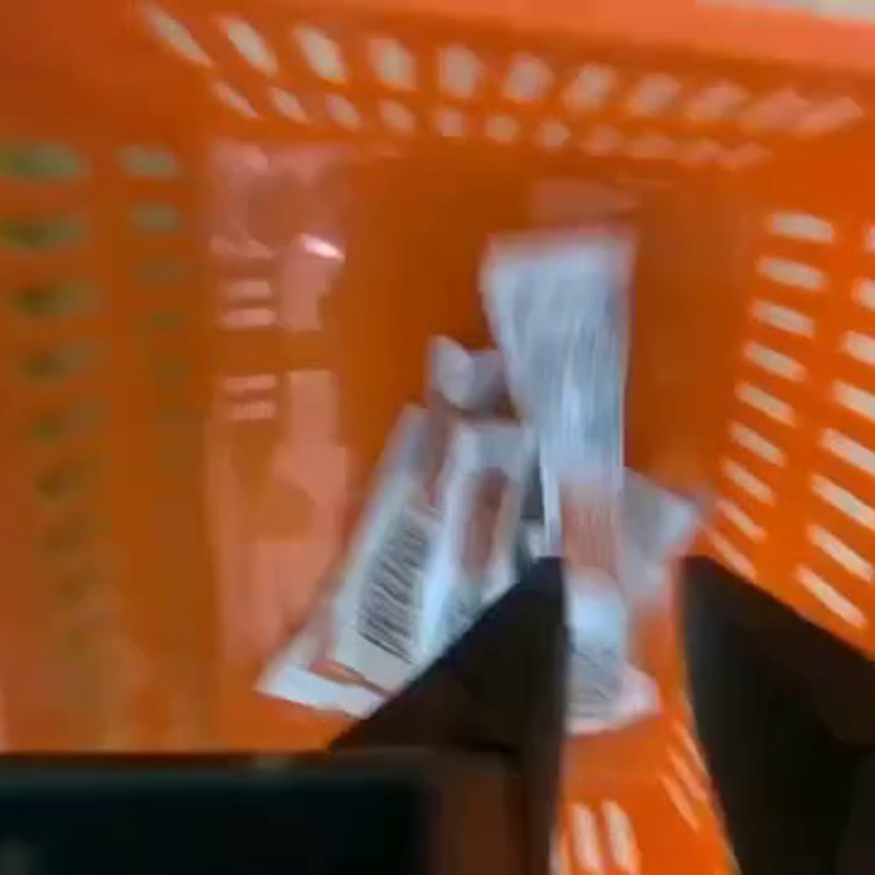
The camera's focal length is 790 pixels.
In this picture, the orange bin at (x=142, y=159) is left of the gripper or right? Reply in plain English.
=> Left, that's it.
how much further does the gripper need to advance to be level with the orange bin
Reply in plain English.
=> Approx. 8 mm.
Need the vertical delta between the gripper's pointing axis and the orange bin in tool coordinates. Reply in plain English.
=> 56 mm up in the tool frame.
